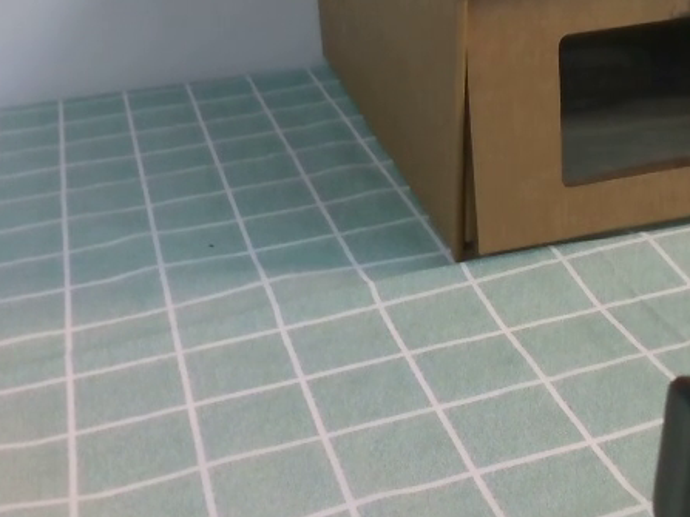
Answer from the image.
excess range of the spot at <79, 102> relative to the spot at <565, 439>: 36 centimetres
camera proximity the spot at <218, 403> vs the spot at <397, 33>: the spot at <218, 403>
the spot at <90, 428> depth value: 40 centimetres
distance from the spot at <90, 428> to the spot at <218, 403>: 5 centimetres
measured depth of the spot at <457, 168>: 46 centimetres
